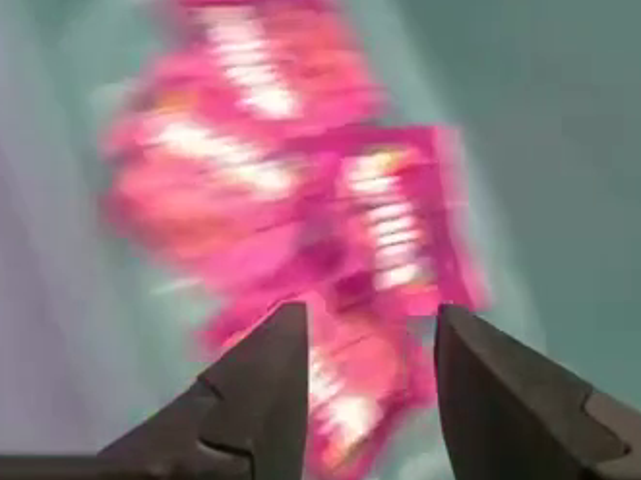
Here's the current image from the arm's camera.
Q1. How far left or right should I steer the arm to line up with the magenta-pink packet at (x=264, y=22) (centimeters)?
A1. 3.5 left

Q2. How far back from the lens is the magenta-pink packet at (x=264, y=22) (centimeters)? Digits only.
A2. 26.9

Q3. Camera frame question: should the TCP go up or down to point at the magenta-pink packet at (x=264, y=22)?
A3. up

